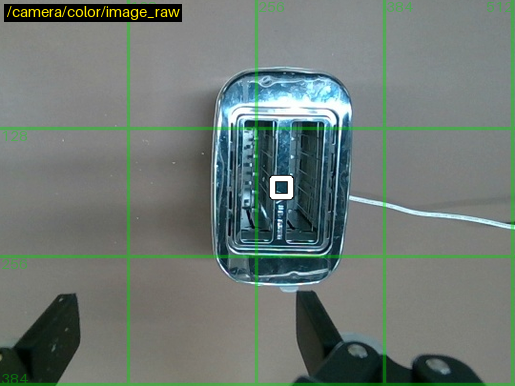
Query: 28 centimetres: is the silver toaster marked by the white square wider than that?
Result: No
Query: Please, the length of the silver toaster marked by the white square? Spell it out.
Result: Twenty-five centimetres
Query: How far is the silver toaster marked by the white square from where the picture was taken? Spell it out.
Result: Forty-one centimetres
